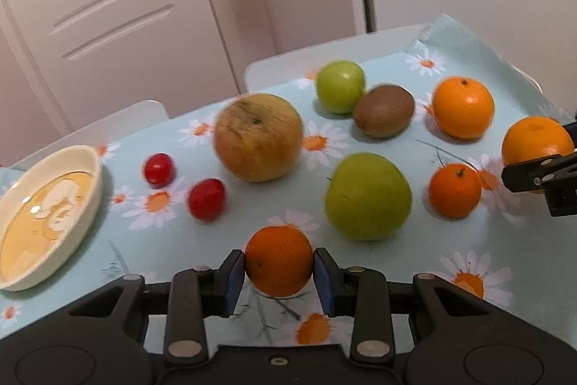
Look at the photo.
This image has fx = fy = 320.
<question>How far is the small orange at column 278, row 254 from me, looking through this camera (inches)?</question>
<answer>Estimated at 6 inches.</answer>
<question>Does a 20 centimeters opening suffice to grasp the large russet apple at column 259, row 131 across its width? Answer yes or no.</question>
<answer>Yes.</answer>
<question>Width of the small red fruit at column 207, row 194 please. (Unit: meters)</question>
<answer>I'd put it at 0.03 meters.</answer>
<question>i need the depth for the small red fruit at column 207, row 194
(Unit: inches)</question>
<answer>It's about 9 inches away.</answer>
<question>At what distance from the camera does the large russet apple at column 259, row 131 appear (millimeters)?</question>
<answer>That's 230 millimeters.</answer>
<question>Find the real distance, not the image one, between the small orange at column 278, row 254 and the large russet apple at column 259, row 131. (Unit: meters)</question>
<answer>Around 0.11 meters.</answer>
